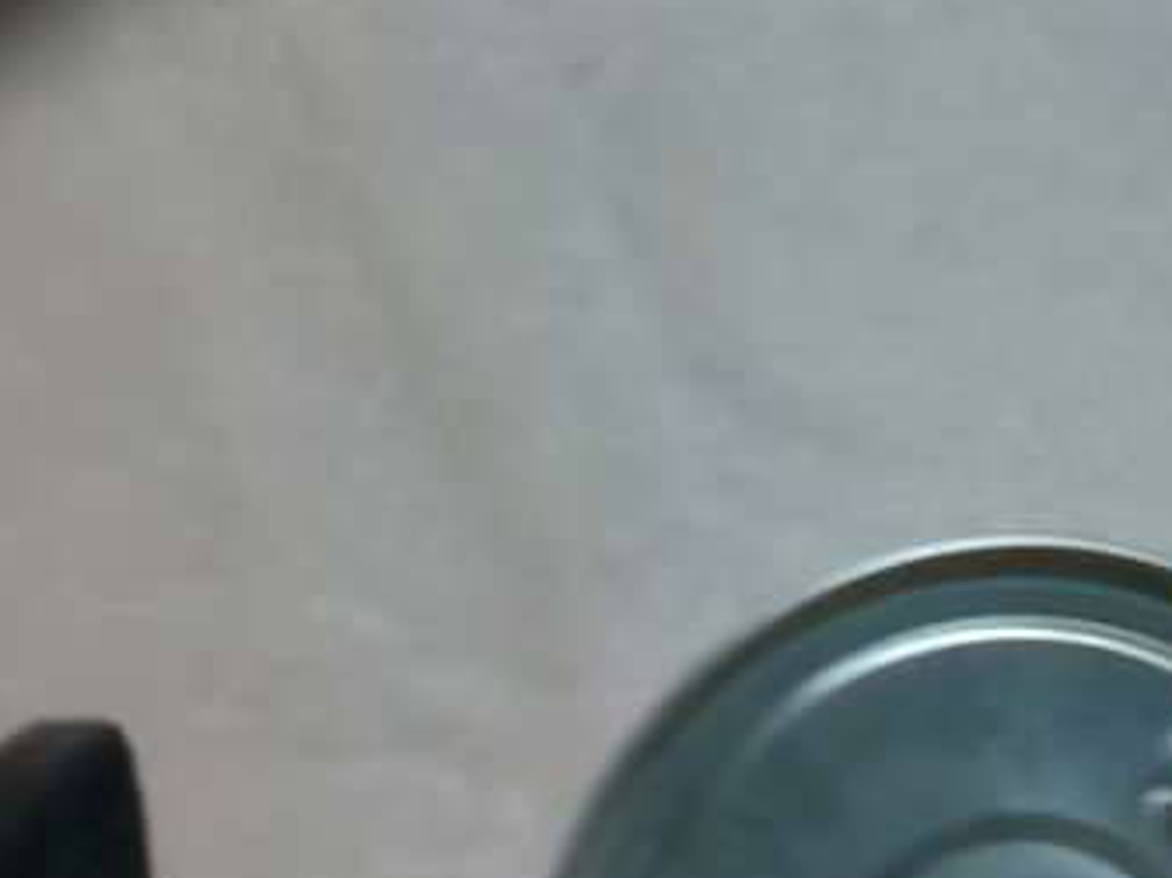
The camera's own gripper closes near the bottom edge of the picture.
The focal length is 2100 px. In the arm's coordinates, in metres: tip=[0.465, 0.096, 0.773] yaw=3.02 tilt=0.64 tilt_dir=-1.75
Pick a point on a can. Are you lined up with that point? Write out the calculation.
Can: at (1023, 858)
Spot straight below the gripper: (937, 868)
Error right in the picture ~ 0.006 m
Error up in the picture ~ 0.001 m
Picture right, in the arm's axes = (cos(yaw), sin(yaw)) = (cos(3.02), sin(3.02)) = (-0.993, 0.121)
Picture up, in the arm's axes = (-sin(yaw), cos(yaw)) = (-0.121, -0.993)
Move = error right * picture right + error up * picture up = 0.006 * (-0.993, 0.121) + 0.001 * (-0.121, -0.993) = (-0.006, 0.000) m
New position = tip + move = (0.465, 0.096) + (-0.006, 0.000) = (0.459, 0.096) m
Distance to move = sqrt((-0.006)**2 + 0.000**2) = 0.006 m
Lined up (within 0.02 m)? 0.006 < 0.02, so yes
